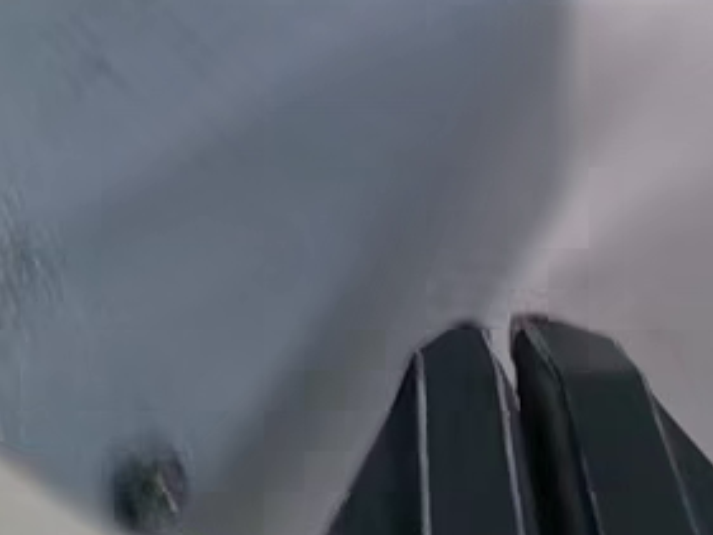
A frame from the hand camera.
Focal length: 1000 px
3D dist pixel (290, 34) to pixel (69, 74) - 24 mm
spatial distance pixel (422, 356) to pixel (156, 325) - 25 mm
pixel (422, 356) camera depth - 95 mm
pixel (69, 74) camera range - 106 mm
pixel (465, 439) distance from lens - 78 mm
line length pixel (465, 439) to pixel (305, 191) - 30 mm
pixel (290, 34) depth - 103 mm
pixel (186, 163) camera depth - 99 mm
